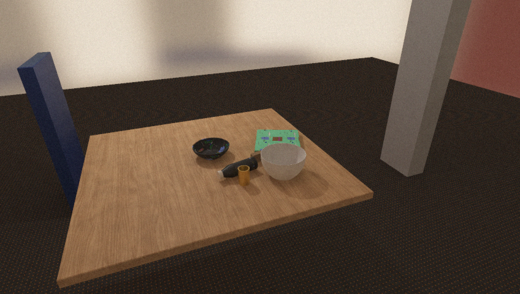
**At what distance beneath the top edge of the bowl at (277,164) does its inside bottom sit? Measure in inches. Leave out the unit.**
3.3

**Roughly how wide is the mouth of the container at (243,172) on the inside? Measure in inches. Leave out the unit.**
1.4

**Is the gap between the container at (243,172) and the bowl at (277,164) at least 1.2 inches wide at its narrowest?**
yes

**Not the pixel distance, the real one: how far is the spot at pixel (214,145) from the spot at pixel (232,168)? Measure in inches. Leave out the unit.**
10.0

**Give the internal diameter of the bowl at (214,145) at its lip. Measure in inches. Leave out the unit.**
5.7

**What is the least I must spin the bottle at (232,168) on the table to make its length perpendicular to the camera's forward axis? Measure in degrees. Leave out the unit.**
34

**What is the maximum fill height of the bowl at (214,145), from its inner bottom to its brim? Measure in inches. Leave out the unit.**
1.6

